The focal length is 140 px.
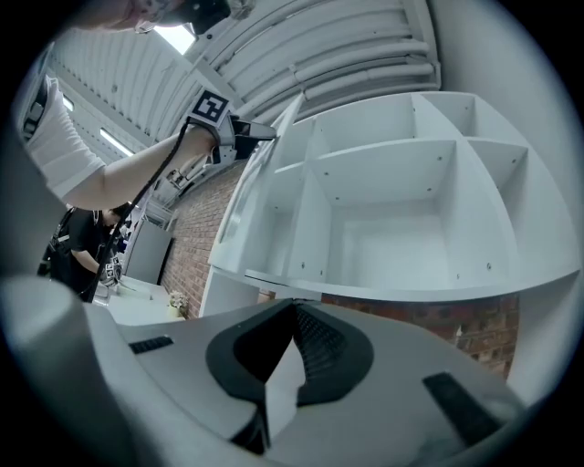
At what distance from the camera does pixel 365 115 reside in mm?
422

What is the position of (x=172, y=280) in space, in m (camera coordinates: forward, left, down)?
(1.293, 1.474, 0.607)

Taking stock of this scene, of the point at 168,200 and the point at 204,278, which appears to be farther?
the point at 168,200

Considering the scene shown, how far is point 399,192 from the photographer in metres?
0.386

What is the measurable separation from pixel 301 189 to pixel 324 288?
0.752ft

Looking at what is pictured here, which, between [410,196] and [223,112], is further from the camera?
[410,196]

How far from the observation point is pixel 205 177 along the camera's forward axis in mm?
2171

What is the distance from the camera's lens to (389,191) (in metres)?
0.391

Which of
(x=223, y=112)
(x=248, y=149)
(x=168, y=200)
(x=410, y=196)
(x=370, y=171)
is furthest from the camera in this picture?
(x=168, y=200)

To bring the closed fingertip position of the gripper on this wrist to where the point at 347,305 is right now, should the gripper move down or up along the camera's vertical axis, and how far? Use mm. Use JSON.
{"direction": "down", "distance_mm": 213}

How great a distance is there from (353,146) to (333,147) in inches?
3.85

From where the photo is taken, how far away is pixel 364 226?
1.506 ft

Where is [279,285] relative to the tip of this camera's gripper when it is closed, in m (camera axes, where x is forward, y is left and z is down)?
(0.146, 0.019, 0.051)

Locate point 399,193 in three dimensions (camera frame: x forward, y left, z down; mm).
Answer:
(390, -357, -124)

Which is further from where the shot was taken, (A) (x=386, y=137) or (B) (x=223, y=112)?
(A) (x=386, y=137)

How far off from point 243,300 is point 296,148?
74.5 centimetres

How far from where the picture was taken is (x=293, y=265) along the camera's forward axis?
27.1 cm

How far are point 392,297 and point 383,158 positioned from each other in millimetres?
322

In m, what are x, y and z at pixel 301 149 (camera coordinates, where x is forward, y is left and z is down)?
(0.649, -0.042, -0.421)

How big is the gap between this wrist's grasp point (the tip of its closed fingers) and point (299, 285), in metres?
0.138

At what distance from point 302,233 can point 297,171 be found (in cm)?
20.8

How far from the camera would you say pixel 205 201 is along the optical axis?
158.7 cm

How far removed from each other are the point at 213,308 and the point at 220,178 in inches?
68.99

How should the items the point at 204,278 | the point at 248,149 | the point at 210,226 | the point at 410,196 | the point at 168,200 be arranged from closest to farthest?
the point at 248,149, the point at 410,196, the point at 204,278, the point at 210,226, the point at 168,200

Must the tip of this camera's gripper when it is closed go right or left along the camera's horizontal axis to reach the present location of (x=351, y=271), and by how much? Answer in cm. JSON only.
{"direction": "right", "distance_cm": 20.0}

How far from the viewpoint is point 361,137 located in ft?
1.695

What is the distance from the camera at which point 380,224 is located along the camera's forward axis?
17.02 inches
